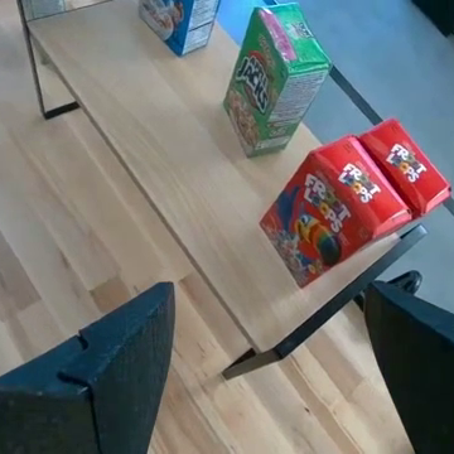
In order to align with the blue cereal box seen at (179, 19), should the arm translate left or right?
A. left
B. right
A. left
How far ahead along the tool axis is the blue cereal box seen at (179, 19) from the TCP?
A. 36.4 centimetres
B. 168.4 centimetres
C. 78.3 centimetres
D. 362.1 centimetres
A. 36.4 centimetres
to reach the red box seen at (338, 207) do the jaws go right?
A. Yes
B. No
A. Yes
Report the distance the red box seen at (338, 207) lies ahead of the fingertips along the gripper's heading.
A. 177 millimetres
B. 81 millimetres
A. 177 millimetres
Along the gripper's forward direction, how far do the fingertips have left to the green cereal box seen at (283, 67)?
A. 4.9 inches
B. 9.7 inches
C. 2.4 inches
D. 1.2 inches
B. 9.7 inches
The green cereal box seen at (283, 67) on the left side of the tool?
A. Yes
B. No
B. No
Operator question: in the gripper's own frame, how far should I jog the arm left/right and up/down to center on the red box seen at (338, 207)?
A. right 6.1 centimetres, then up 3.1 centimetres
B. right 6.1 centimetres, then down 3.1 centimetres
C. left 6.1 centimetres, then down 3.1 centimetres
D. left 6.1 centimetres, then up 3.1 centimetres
B. right 6.1 centimetres, then down 3.1 centimetres
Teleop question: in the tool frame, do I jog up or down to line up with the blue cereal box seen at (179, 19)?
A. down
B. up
B. up
